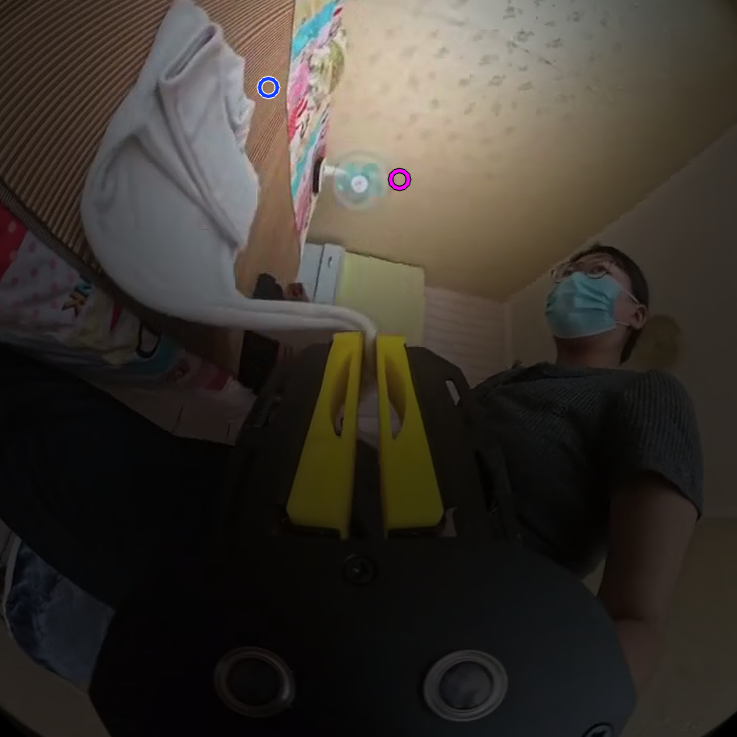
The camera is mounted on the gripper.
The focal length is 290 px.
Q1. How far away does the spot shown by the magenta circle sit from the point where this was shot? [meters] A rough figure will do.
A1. 1.9 metres.

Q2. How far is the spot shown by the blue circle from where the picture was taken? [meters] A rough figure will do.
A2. 0.5 metres.

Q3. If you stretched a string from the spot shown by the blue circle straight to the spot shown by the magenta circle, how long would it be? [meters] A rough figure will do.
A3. 1.6 metres.

